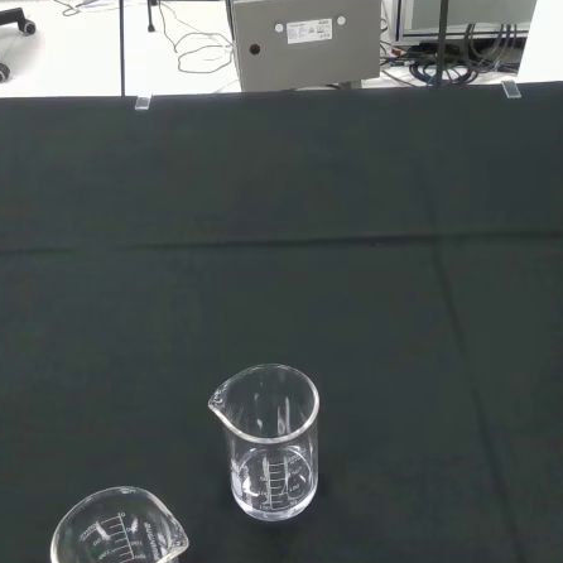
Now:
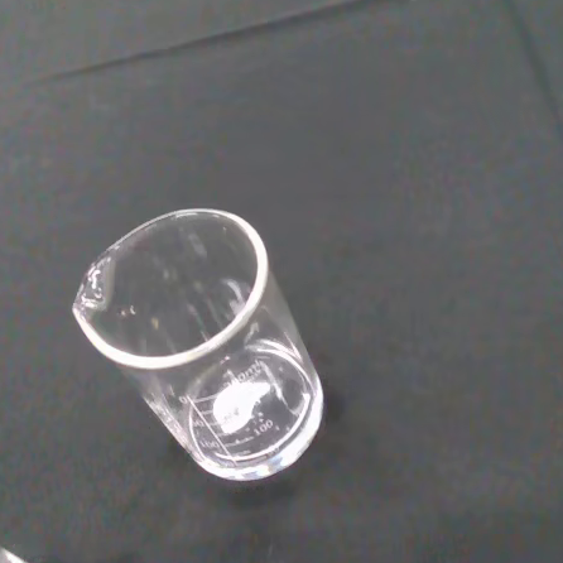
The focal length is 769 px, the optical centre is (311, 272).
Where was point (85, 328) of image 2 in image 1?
[218, 414]
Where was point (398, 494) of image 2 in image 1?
[356, 536]
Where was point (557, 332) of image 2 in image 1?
[448, 462]
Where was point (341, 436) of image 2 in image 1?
[326, 502]
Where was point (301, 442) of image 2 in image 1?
[305, 501]
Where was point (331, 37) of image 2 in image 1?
[328, 257]
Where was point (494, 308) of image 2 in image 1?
[416, 443]
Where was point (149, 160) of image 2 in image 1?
[206, 316]
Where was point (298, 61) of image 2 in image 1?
[306, 269]
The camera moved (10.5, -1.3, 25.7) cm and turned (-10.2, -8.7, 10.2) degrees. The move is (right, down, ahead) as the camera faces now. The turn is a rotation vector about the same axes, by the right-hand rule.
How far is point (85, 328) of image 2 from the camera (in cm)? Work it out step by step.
In image 1: (218, 414)
Lens distortion: small
Corrected for the turn = (218, 414) rotated by (10.2, 8.7, -10.2) degrees = (349, 279)
Shift in x = 349 - 85 = 264 px
Pixels from centre = 349 - 311 = 38 px
Depth = (focal length × move right - pixels from centre × move ahead) / shift = (769 × 10.5 - 38 × 25.7) / 264 = (8074.5 - 976.6) / 264 = 7097.9 / 264 = 26.9 cm
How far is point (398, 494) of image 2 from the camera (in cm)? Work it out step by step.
In image 1: (356, 536)
Lens distortion: small
Corrected for the turn = (356, 536) rotated by (10.2, 8.7, -10.2) degrees = (504, 373)
Shift in y = 373 - 494 = -121 px
Pixels from centre = 373 - 272 = 101 px
Depth = (focal length × move down - pixels from centre × move ahead) / shift = (769 × (-1.3) - 101 × 25.7) / (-121) = (-999.7 - 2595.7) / (-121) = -3595.4 / (-121) = 29.7 cm
